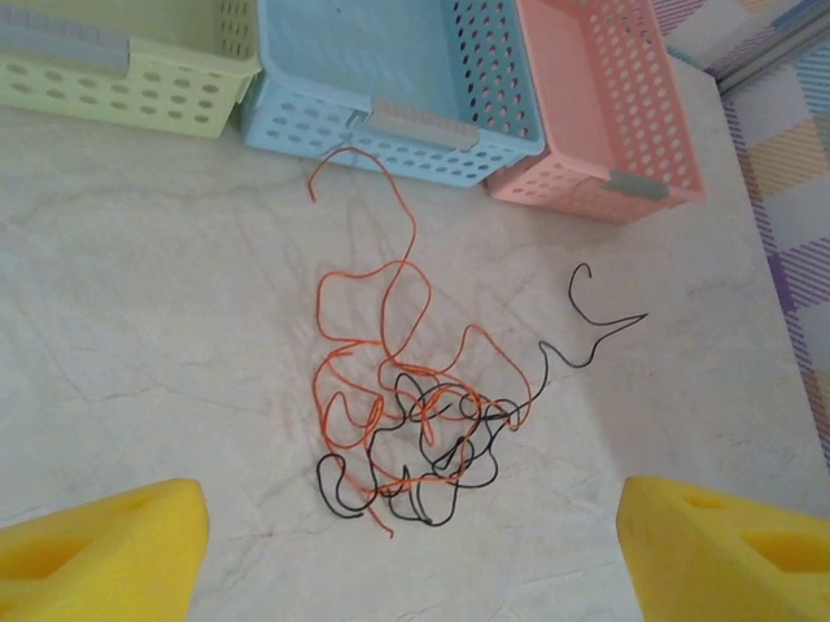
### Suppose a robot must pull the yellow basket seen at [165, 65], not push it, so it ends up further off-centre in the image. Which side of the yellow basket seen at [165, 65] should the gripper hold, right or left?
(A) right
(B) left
(B)

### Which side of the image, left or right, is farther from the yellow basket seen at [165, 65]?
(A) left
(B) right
(B)

